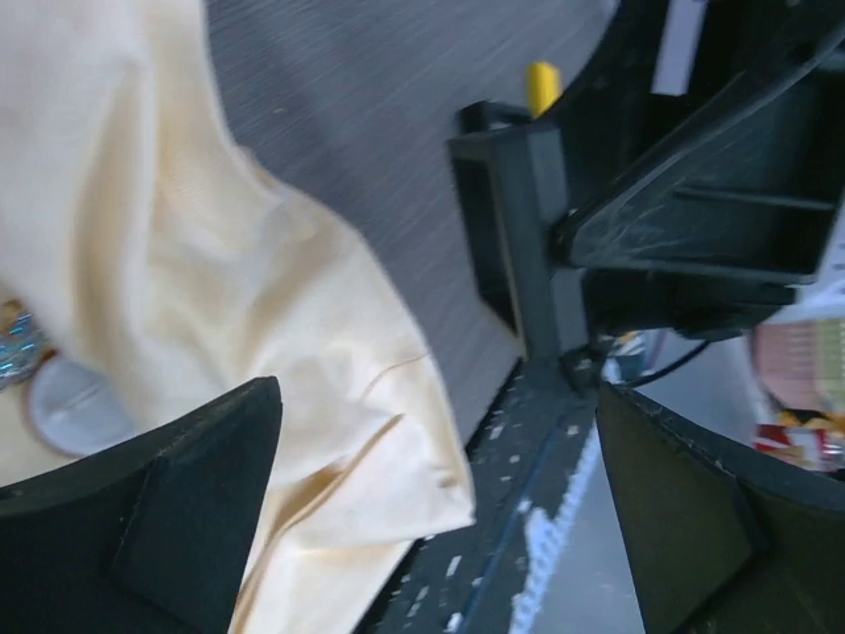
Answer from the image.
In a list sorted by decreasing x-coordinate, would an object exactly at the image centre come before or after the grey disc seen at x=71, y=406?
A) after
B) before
B
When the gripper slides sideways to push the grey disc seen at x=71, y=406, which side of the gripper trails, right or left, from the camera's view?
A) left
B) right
B
